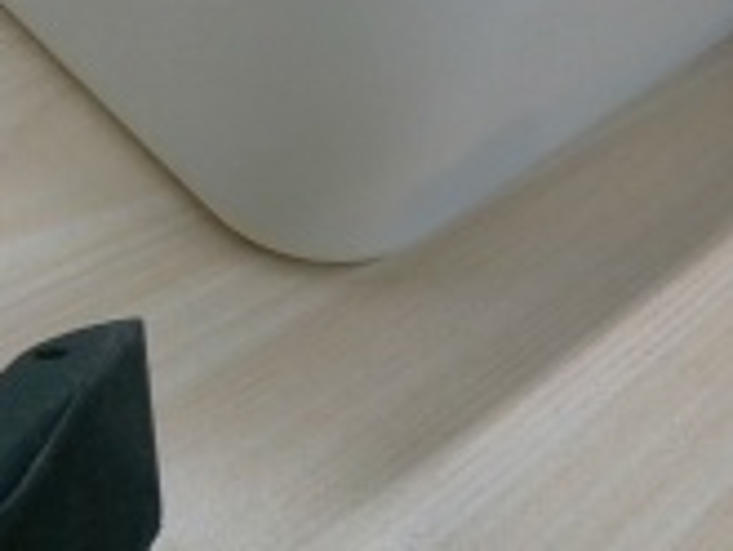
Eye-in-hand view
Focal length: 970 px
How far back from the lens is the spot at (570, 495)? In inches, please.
7.3 in
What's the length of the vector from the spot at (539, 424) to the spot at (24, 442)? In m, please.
0.135 m
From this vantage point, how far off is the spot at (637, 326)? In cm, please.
21.2 cm
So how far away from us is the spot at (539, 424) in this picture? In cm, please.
19.2 cm
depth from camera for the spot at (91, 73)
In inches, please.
8.2 in
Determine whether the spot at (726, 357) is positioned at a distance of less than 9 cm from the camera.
No
